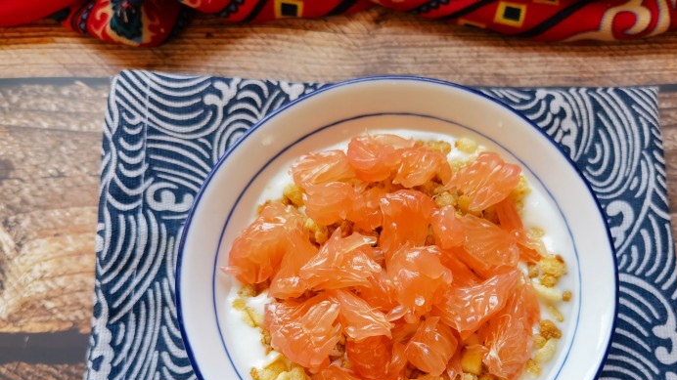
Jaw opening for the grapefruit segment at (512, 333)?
0.017 metres
